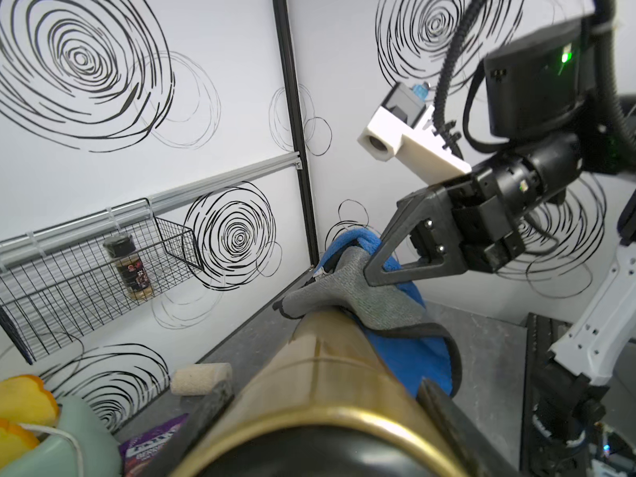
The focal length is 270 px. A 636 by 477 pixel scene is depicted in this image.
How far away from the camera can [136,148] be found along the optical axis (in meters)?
0.579

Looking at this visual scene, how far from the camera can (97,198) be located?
1.758ft

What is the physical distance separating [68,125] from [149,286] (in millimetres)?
308

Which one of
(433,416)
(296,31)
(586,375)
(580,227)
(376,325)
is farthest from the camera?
(296,31)

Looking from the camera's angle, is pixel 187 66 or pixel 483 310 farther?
pixel 483 310

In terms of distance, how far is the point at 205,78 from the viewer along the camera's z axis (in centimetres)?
67.5

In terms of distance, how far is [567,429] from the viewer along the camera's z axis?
16.94 inches

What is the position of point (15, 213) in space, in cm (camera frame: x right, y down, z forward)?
(-49.8, -3.9, 45.1)

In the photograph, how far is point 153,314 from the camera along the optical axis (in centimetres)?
66.1

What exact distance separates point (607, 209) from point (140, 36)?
1.028 meters

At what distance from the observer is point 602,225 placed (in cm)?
56.1

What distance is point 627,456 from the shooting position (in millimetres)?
417

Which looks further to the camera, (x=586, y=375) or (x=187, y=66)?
(x=187, y=66)

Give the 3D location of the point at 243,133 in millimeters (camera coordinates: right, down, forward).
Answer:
(-215, -286, 785)

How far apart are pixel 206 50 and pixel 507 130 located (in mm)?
716

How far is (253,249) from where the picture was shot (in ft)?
2.877

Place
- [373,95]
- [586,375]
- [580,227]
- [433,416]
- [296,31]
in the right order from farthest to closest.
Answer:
[296,31] → [373,95] → [580,227] → [586,375] → [433,416]

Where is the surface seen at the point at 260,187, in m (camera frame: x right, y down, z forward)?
(-0.183, -0.153, 0.867)

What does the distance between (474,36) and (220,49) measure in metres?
0.605

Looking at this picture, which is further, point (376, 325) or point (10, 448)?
point (10, 448)

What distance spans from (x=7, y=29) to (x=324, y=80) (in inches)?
26.18

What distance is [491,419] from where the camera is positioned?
0.501 meters

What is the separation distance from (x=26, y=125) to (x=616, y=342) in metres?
0.963
